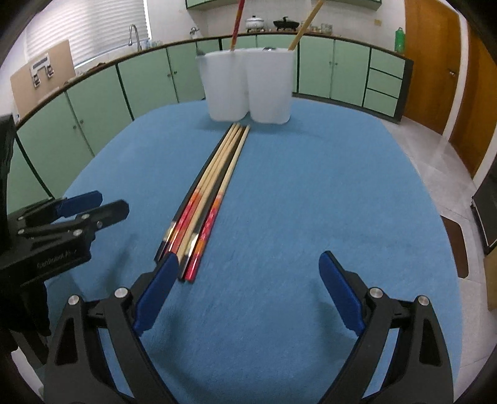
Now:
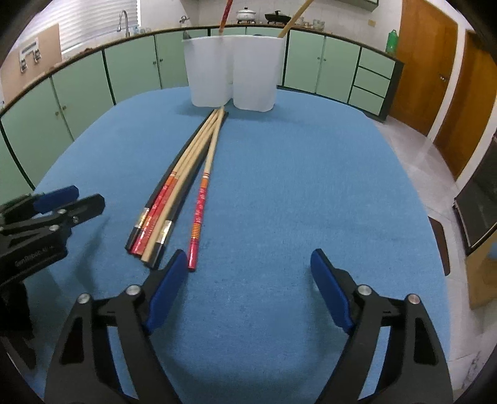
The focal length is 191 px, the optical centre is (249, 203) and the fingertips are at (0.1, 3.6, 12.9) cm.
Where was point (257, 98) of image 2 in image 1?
[273, 111]
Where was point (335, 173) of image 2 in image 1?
[348, 182]
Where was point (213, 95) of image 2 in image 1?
[230, 109]
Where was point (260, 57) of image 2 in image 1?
[272, 70]
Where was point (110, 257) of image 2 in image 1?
[138, 269]
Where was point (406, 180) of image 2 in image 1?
[419, 184]
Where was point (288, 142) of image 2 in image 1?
[304, 153]
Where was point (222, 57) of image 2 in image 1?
[236, 72]
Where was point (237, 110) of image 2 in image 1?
[255, 123]
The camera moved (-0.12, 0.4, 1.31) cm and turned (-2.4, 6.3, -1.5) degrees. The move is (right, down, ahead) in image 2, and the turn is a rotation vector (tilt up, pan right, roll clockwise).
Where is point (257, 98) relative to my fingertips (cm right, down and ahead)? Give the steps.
Match in image 1: (273, 111)
Lens distortion: too large to triangulate
Estimated depth ~ 25.5 cm
Right of the camera ~ 1.2 cm
Down from the camera ~ -15.8 cm
Offset = (right, down, depth) - fingertips = (1.2, -15.8, 25.5) - (0.1, 3.6, 12.9) = (1.1, -19.4, 12.6) cm
Between the fingers? no
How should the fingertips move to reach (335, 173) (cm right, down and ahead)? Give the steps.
Match in image 1: (348, 182)
Lens distortion: too large to triangulate
Estimated depth ~ 18.9 cm
Right of the camera ~ 9.2 cm
Down from the camera ~ -3.3 cm
Offset = (right, down, depth) - fingertips = (9.2, -3.3, 18.9) - (0.1, 3.6, 12.9) = (9.1, -6.9, 6.0) cm
Between the fingers? no
